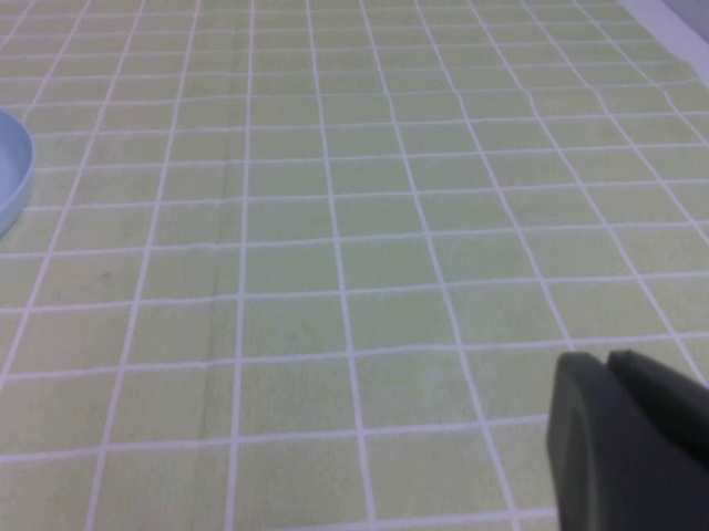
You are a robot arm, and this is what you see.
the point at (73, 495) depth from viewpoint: 25 centimetres
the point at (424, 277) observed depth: 35 centimetres
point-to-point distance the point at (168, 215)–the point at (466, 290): 17 centimetres
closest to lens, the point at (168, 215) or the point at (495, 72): The point at (168, 215)
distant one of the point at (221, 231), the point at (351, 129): The point at (351, 129)
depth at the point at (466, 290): 34 centimetres
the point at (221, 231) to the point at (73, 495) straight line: 17 centimetres
